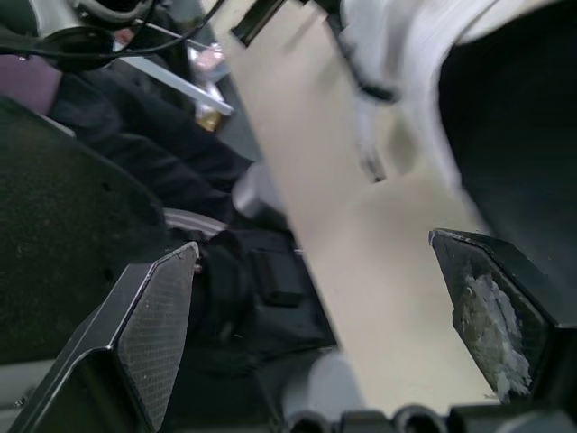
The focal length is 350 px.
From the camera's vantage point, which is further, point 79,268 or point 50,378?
point 79,268

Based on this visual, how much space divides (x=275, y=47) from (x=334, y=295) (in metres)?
0.198

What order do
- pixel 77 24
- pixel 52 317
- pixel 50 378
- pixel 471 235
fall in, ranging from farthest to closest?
pixel 77 24, pixel 52 317, pixel 471 235, pixel 50 378

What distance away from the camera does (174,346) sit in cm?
8.5

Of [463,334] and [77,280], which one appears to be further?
[77,280]

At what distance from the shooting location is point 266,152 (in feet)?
0.842

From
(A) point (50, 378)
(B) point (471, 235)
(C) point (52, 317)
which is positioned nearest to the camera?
(A) point (50, 378)

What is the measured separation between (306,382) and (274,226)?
0.173m

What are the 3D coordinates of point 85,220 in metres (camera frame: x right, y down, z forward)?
(-0.116, 0.001, 0.199)

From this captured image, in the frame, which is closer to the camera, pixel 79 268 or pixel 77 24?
pixel 79 268

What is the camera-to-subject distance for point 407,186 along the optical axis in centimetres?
18.2

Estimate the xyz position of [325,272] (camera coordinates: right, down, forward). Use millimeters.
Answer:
(21, 32, 204)

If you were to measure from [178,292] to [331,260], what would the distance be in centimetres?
12.5

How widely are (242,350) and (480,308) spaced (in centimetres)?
24.4

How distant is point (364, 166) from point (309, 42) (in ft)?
0.368

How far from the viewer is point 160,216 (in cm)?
26.0

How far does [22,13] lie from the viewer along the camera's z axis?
0.928 feet

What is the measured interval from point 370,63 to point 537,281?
0.115 m

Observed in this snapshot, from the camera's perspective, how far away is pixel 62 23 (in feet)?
0.964

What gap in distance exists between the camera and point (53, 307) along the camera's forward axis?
0.161m

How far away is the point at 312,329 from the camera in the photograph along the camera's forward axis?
1.081 ft

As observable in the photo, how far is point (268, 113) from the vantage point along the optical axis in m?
0.264

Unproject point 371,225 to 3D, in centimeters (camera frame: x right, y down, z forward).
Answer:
(4.5, 0.4, 19.1)
